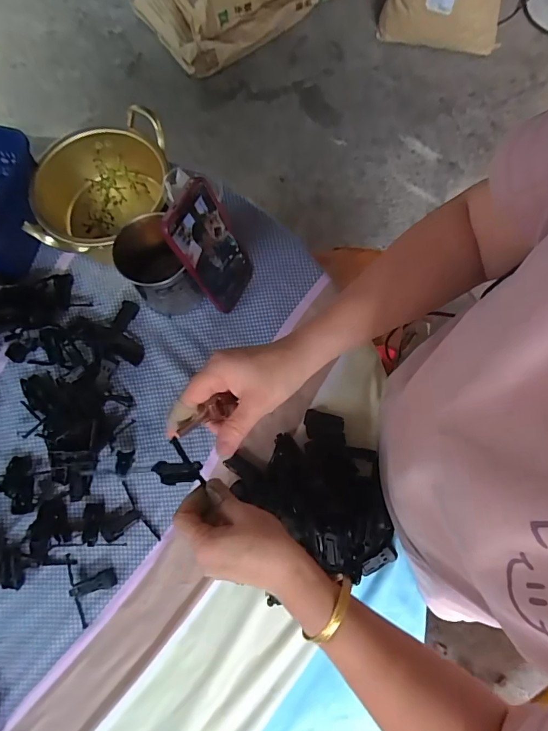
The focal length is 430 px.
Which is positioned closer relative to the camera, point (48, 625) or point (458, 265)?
point (458, 265)

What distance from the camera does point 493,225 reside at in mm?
314

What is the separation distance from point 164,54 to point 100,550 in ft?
6.39

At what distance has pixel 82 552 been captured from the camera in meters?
0.49

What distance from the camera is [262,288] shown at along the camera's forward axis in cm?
59.3

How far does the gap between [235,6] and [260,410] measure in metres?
2.02

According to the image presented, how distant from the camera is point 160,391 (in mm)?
554

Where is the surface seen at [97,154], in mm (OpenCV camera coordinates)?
(-243, -288, 632)

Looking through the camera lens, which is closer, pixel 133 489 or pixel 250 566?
pixel 250 566

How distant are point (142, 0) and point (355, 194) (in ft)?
4.04

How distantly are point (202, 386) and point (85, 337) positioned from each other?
290mm

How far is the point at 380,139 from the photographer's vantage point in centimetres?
168.6

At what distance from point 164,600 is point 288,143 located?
1619 mm

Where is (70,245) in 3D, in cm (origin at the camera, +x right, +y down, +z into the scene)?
(-24.6, -14.2, 54.5)

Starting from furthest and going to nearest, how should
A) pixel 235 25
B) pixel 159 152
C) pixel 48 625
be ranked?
pixel 235 25 → pixel 159 152 → pixel 48 625

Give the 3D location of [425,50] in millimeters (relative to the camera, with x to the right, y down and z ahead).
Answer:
(615, -1252, 1821)

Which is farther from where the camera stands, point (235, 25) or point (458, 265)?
point (235, 25)

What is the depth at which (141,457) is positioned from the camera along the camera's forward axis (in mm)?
518

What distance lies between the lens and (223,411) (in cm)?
37.2

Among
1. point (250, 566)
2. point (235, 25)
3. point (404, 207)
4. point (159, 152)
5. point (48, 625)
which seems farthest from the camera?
point (235, 25)

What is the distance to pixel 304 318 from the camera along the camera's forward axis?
57.4cm

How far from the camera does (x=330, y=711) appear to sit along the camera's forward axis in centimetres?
43.1

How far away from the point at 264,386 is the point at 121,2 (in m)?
2.42
